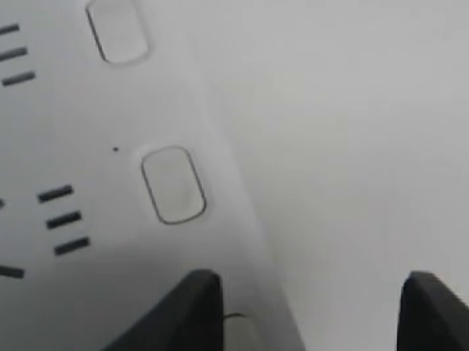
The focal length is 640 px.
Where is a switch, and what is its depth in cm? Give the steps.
Position in the image: (169, 172)
Edge pixels: (162, 151), (185, 220)
Span in pixels = sqrt((185 - 162)^2 + (220 - 151)^2) = 73 px
Physical span ≈ 1.8 cm
Depth = focal length * physical span / span in pixels = 640 * 1.8 / 73 = 15.8 cm
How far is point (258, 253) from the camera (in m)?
0.152
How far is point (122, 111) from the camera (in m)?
0.155
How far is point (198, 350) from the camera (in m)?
0.098
